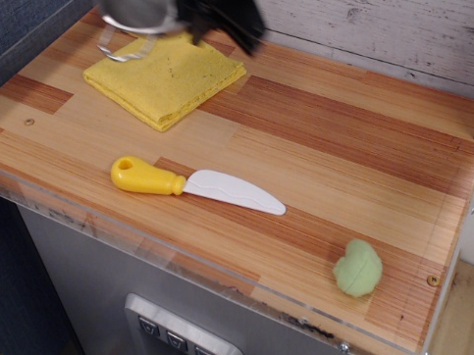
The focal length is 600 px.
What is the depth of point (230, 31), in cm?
40.6
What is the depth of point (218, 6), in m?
0.383
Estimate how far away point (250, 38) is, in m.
0.396
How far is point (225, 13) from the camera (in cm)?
38.4
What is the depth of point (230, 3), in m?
0.385
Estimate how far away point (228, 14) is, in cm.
38.2
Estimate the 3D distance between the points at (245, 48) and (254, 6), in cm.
3.1
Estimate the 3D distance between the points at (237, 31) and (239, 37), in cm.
0.4
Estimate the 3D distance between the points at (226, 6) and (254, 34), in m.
0.026
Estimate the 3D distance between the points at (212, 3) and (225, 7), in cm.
0.9
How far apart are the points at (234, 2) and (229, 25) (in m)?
0.020
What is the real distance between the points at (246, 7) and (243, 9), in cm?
0.3
